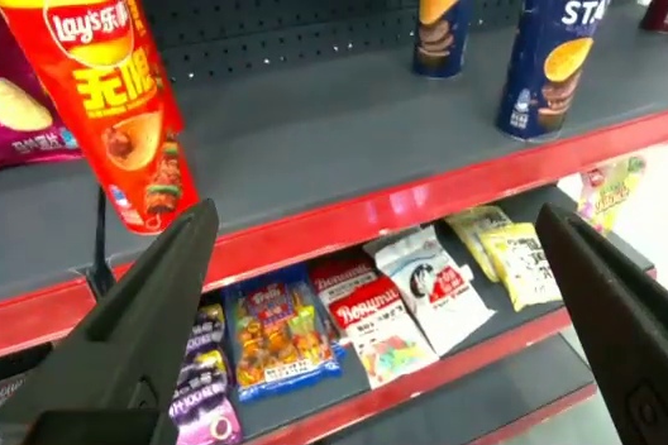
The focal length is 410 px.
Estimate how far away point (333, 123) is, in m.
0.445
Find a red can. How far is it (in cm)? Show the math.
Location: (115, 108)
Opposite edges: (65, 122), (162, 66)
Size in pixels = sqrt((162 - 65)^2 + (122 - 66)^2) = 112 px
Real size: about 7.4 cm
Depth = focal length * real size / size in pixels = 410 * 7.4 / 112 = 27.1 cm
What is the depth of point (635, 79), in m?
0.499
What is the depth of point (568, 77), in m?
0.372
